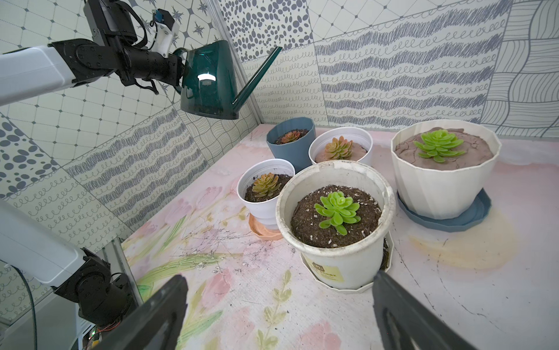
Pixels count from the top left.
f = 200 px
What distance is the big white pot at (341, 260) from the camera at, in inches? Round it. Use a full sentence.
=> The big white pot at (341, 260) lies at roughly 10 in from the camera.
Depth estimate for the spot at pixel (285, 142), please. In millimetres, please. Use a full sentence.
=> Seen from the camera, the spot at pixel (285, 142) lies at a depth of 541 mm.
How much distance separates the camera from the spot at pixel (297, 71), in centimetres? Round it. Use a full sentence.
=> The spot at pixel (297, 71) lies at roughly 71 cm from the camera.
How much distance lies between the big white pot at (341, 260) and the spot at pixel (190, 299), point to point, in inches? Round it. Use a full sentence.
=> Taking depth into account, the big white pot at (341, 260) and the spot at pixel (190, 299) are 13 in apart.
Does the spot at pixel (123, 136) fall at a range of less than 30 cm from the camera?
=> Nope
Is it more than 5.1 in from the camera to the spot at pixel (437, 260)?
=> Yep
